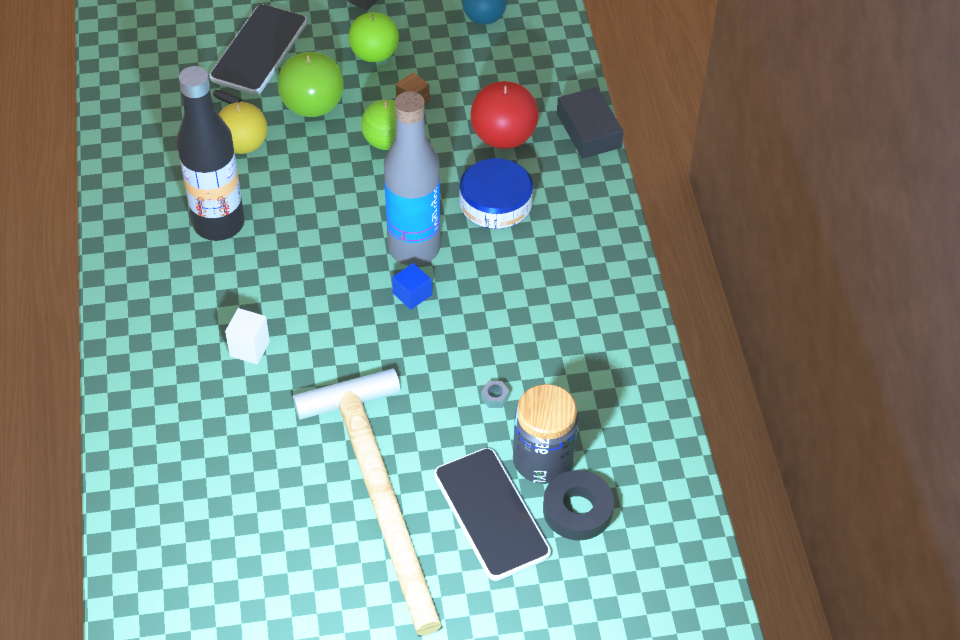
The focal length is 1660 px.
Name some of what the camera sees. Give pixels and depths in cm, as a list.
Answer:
- block (247, 336): 175.1 cm

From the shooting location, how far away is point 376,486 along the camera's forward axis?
1.666 metres

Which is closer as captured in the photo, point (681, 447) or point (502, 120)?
point (681, 447)

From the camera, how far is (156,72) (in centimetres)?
205.2

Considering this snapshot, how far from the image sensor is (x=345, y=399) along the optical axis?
5.675ft

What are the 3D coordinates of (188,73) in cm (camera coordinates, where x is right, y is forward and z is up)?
(-30.4, 172.5, 25.7)

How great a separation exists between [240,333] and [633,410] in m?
0.424

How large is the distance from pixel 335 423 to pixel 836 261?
90.0 centimetres

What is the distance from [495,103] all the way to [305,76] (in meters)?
0.228

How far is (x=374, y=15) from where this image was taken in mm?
2037

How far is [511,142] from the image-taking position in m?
1.944

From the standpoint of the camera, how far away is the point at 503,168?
191.4cm

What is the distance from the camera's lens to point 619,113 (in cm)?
323.7

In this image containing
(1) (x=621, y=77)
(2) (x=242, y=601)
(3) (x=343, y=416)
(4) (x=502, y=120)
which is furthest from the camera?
(1) (x=621, y=77)

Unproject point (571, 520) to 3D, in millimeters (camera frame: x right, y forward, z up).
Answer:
(91, 1651, -200)

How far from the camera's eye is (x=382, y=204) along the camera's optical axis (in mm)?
1925

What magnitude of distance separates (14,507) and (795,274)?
1301mm

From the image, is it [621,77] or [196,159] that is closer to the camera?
[196,159]
